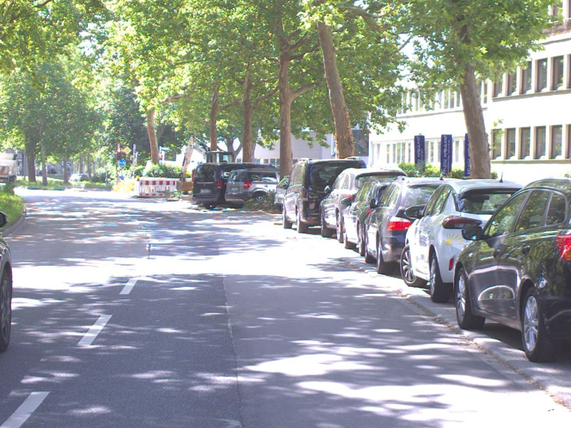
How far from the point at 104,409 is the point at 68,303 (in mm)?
8519

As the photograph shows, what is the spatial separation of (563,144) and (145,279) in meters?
44.0

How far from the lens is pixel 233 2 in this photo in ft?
209

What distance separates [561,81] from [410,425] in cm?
5651

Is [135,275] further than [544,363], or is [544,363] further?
[135,275]

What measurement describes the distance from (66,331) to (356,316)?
3.18 metres

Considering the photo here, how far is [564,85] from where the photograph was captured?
6395 centimetres

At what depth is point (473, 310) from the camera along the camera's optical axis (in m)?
14.8

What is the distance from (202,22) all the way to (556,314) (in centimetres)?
4797

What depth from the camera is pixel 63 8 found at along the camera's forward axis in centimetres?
7464

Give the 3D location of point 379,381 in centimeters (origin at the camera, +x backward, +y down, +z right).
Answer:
(-1102, 119, 68)

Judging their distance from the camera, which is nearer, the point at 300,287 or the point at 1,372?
the point at 1,372

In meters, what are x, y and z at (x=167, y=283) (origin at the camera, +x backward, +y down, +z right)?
(-21.47, 0.96, -1.66)

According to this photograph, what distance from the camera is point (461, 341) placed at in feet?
44.9

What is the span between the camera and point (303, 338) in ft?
46.2

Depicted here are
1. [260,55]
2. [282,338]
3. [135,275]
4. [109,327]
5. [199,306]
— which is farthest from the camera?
[260,55]

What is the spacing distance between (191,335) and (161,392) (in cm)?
379

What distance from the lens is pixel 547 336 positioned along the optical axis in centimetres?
1230

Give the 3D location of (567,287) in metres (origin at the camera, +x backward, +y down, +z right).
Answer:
(-11.44, 0.54, 2.10)

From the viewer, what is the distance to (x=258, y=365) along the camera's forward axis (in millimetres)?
11998

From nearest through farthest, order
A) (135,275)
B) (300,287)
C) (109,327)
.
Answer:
(109,327) < (300,287) < (135,275)

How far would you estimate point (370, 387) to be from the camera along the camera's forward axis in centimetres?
1065

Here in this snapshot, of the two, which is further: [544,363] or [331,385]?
[544,363]
